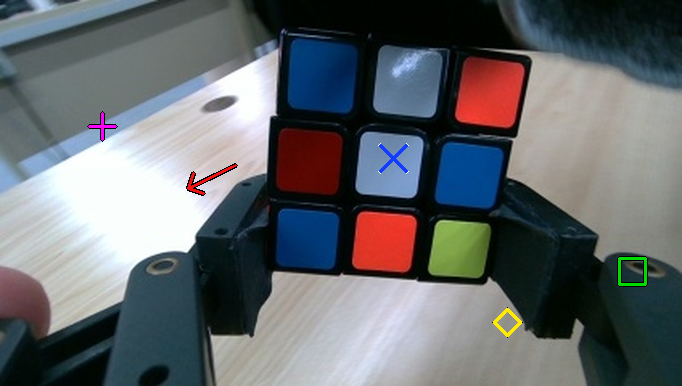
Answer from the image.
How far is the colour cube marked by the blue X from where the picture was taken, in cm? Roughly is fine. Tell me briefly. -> About 8 cm.
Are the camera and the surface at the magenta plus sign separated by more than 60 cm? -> yes
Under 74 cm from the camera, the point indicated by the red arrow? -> yes
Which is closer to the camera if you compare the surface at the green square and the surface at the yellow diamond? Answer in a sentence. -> Pretty sure it's the surface at the green square.
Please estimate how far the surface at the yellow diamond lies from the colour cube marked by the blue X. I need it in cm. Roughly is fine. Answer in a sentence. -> That's roughly 14 cm.
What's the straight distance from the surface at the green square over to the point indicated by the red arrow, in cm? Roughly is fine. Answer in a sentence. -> My estimate is 33 cm.
